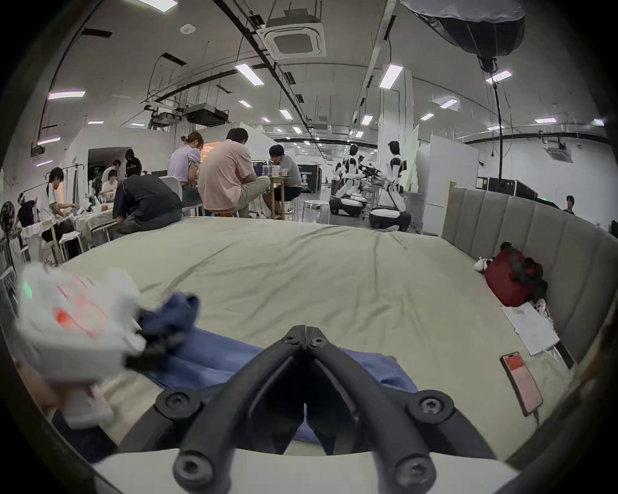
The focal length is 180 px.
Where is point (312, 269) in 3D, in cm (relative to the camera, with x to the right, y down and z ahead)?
(0.9, 6.5, 52.7)

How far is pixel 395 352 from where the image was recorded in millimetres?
261

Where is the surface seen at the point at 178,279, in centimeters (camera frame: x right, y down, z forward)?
(-35.3, 8.7, 41.1)

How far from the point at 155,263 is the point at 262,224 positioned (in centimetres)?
59.1

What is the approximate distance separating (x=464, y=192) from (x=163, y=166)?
7668 mm

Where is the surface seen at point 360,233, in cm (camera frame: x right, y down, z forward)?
(26.5, -6.9, 91.0)

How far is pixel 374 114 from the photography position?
5.04 m

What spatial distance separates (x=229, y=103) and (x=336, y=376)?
7.50 meters

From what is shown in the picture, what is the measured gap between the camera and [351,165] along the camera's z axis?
11.043 feet

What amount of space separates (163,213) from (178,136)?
21.853ft

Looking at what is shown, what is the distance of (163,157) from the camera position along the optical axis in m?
4.65

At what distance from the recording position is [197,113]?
422.0 centimetres

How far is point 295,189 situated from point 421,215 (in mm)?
2161

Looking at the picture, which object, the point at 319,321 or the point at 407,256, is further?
the point at 407,256

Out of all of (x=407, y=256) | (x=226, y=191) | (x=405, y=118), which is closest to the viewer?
(x=407, y=256)

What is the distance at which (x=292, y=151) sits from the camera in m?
6.50

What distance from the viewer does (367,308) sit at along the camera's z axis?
37.6 centimetres

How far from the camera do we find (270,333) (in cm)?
29.8

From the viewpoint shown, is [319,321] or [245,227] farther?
[245,227]

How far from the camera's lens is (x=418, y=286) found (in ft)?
1.53

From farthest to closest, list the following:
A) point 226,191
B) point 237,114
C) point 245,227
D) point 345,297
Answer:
point 237,114, point 226,191, point 245,227, point 345,297

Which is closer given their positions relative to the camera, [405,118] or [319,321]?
[319,321]

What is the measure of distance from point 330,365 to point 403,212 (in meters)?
3.09
